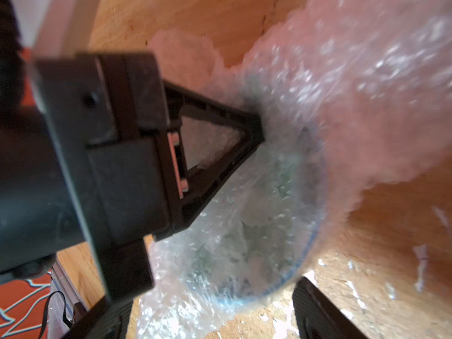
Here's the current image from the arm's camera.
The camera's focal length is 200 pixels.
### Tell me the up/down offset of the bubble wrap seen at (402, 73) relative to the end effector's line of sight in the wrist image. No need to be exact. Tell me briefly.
Go 9 centimetres up.

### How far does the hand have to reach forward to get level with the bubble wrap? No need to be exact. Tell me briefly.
6 centimetres more.

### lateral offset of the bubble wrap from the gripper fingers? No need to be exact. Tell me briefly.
10 centimetres right or so.

